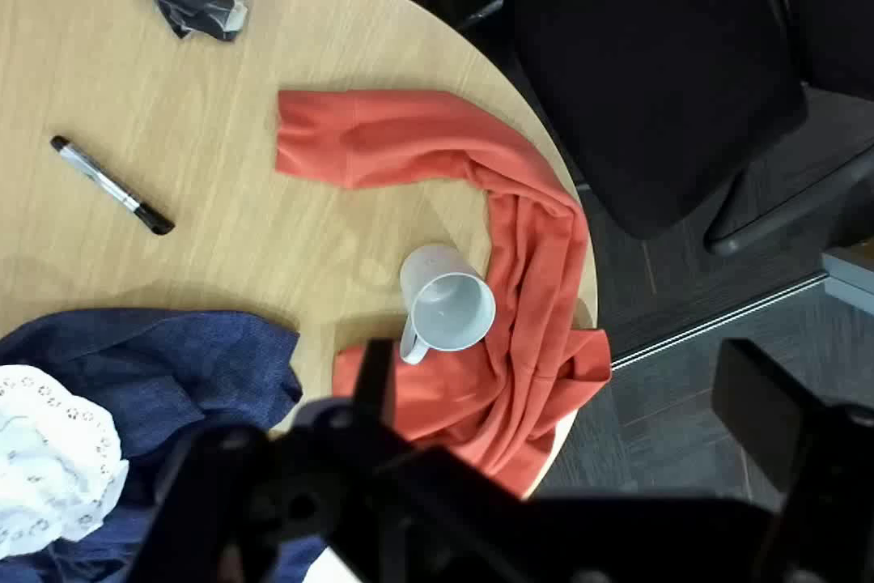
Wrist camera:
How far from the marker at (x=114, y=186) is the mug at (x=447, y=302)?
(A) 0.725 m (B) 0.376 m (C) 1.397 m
(B)
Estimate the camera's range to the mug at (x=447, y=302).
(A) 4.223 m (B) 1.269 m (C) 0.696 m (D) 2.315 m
(C)
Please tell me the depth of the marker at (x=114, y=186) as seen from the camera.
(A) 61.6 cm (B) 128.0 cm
(A)
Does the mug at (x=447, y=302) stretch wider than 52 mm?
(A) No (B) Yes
(B)
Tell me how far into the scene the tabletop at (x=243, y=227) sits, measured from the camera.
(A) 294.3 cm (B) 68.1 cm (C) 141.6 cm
(B)
